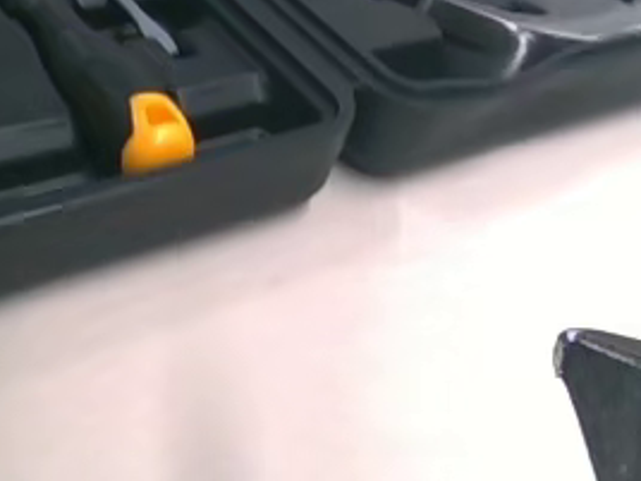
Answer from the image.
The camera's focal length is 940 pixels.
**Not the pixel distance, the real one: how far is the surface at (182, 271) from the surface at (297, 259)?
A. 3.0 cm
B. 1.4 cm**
A.

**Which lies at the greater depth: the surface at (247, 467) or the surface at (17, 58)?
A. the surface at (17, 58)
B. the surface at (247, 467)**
A.

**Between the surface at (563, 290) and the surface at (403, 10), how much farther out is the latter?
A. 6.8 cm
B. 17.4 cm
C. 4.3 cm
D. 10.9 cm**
C.

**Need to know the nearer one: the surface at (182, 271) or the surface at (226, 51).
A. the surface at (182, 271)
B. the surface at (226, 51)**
A.

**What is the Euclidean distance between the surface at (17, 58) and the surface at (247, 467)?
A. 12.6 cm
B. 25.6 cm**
A.

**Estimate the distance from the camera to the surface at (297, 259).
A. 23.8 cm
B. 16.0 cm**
A.

